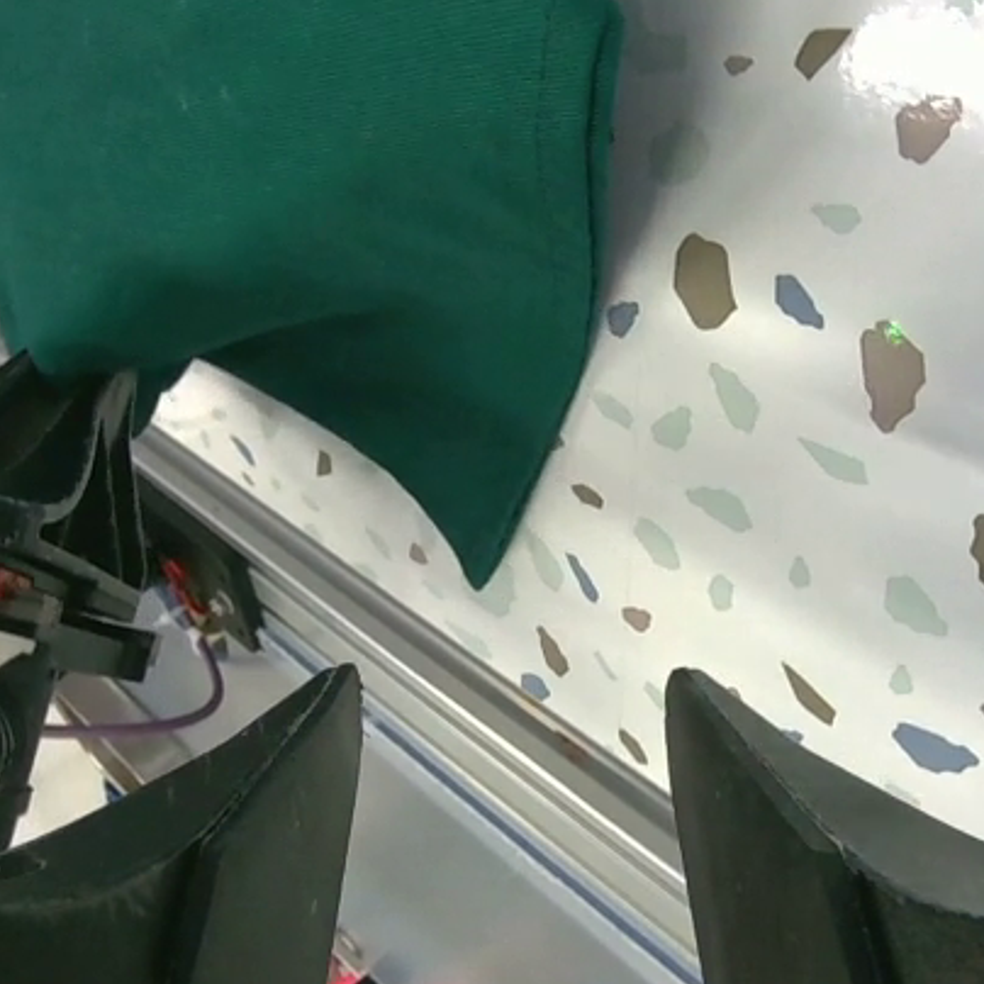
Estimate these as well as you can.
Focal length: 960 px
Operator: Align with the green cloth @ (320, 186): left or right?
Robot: left
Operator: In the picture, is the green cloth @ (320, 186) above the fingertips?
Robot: yes
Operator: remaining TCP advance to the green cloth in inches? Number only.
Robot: 4.1
